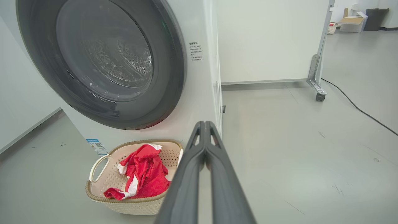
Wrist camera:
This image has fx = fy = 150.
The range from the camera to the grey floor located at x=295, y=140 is 68cm.
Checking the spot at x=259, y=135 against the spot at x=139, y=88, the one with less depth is the spot at x=139, y=88.
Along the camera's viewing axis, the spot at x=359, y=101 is 82cm out.
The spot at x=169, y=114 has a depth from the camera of 52cm.
